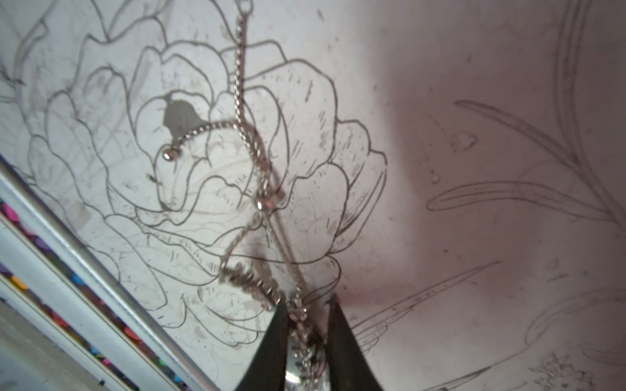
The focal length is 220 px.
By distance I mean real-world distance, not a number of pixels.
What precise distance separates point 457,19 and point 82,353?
0.730 feet

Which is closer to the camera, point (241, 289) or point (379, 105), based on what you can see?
point (379, 105)

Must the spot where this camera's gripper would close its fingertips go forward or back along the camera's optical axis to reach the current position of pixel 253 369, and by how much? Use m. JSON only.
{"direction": "back", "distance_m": 0.032}

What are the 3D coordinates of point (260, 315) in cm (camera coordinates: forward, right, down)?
(10.7, -2.3, 5.6)

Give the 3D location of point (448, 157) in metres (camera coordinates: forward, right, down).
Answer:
(0.076, 0.049, -0.011)

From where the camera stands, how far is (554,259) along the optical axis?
8.7 centimetres

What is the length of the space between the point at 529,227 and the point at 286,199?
0.092 meters

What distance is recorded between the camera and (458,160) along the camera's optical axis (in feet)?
0.248

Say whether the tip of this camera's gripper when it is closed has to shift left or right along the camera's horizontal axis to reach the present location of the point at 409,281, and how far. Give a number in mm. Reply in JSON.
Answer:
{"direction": "right", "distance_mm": 43}

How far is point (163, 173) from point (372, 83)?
80 mm

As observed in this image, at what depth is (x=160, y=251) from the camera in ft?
0.316

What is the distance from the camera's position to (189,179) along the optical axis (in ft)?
0.274

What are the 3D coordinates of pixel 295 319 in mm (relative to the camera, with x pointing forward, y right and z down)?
(101, -5, 55)

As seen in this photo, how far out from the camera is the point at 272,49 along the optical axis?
67 millimetres

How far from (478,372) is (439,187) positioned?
0.102 metres

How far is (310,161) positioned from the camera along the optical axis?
0.258ft

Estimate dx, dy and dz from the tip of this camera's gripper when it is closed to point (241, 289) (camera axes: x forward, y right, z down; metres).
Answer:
(0.006, -0.031, -0.009)

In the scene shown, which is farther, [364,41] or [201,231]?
[201,231]

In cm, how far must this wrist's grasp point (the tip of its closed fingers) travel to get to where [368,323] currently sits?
3.1

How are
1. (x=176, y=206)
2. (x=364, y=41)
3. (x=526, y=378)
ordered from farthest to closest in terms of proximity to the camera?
(x=526, y=378), (x=176, y=206), (x=364, y=41)

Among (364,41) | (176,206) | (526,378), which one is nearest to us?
(364,41)

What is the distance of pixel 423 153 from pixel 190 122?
0.081m

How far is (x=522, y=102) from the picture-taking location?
0.225 feet

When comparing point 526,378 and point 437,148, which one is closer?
point 437,148

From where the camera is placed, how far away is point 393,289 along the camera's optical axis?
0.097 m

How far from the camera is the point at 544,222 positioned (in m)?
0.082

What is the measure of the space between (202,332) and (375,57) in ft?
0.450
